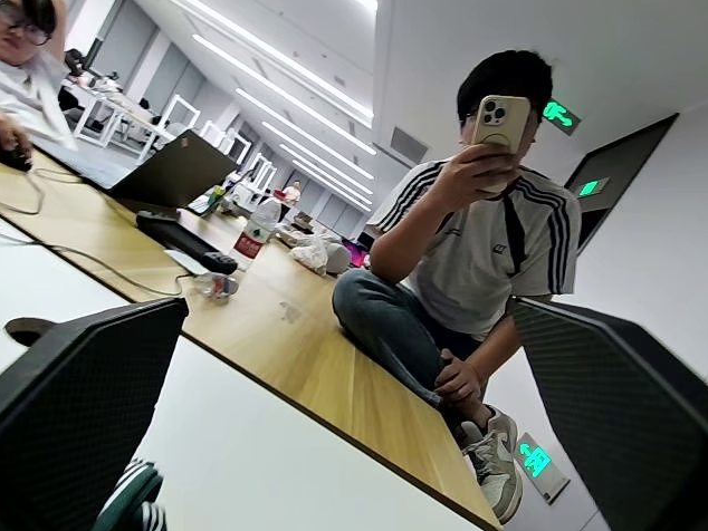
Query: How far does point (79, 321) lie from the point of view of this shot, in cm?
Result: 6.6 cm
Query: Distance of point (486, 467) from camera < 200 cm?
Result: yep
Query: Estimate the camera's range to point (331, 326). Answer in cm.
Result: 84.0 cm
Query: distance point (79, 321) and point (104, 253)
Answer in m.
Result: 0.516 m
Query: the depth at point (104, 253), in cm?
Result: 48.4 cm
